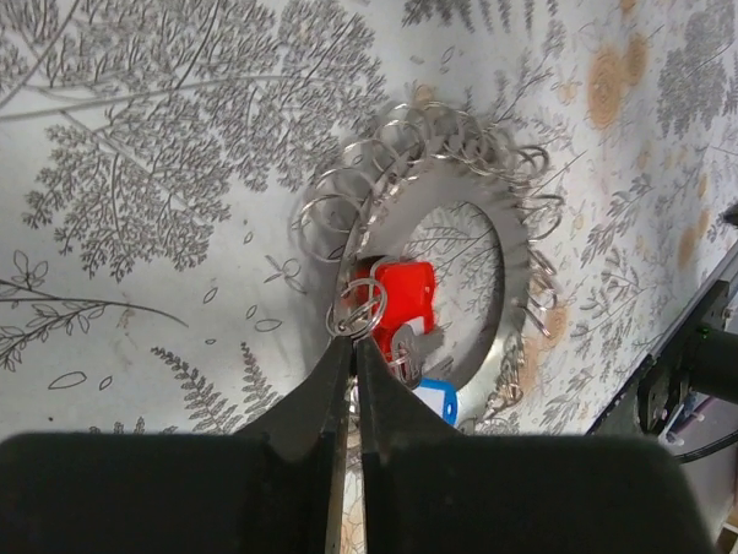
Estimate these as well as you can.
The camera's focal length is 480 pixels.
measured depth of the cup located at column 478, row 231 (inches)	no cup visible
pixel column 558, row 265 vs pixel column 308, row 543 farther	pixel column 558, row 265
est. distance pixel column 368, row 201 to pixel column 389, row 170 (inches)	0.6
measured depth of the red key located at column 400, row 297 (inches)	7.0
